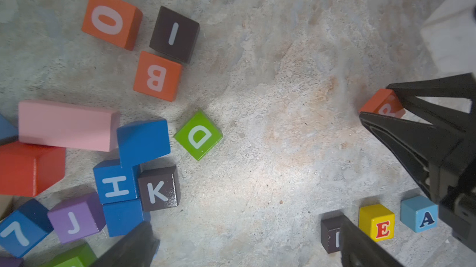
(1) If depth is the z coordinate along the optical axis, pointing away from the lens, is the depth of the orange picture block at column 158, row 73 lower than that of the blue block at column 418, row 210?
Solution: yes
(2) When the wrist drifts right in the image from above the orange picture block at column 158, row 73, is it going away from or toward the blue block at column 418, row 210?
Solution: toward
(3) If someone denied that the blue block at column 418, row 210 is nearer the camera than the orange picture block at column 158, row 73, would they be wrong or right?
Solution: right
(4) After turning this image 90 degrees to the left, is the blue block at column 418, row 210 in the bottom or top half?
Solution: top
